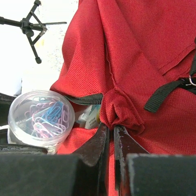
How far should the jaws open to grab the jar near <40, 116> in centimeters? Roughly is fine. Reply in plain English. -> Maybe 6 centimetres.
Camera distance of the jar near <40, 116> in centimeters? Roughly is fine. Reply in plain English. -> Close to 16 centimetres.
